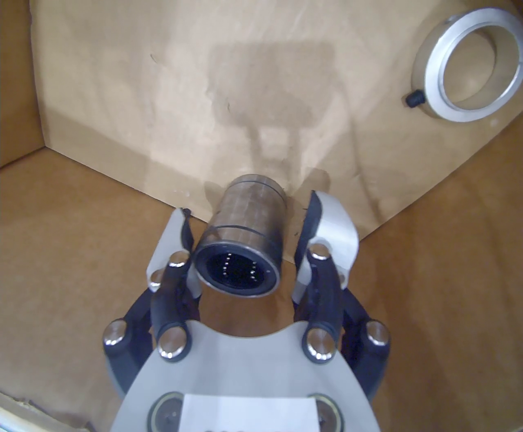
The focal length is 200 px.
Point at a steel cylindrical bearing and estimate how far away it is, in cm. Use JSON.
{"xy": [244, 237], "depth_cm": 9.7}
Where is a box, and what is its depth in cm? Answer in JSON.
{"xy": [123, 82], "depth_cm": 11.8}
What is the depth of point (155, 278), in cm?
8.4
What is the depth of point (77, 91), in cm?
12.5
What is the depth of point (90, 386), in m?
0.086
